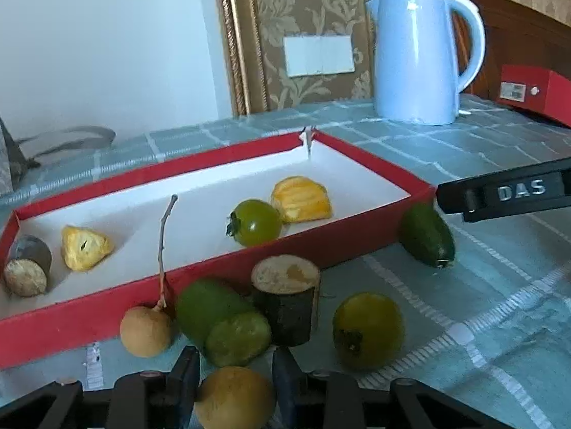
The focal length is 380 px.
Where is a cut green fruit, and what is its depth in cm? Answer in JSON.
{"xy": [224, 323], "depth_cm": 17.0}
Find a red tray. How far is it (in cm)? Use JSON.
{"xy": [86, 321], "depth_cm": 19.3}
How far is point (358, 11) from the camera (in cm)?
72.2
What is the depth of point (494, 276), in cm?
20.9
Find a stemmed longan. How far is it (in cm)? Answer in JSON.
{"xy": [146, 332], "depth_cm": 18.2}
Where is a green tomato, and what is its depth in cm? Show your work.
Position in the image: (255, 222)
Endpoints: (239, 244), (270, 205)
Apparent size = sqrt((270 - 239)**2 + (244 - 205)**2) = 50 px
Actual size ~ 3.4 cm
Depth = focal length * actual size / apparent size = 380 * 3.4 / 50 = 25.8 cm
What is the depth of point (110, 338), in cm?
20.9
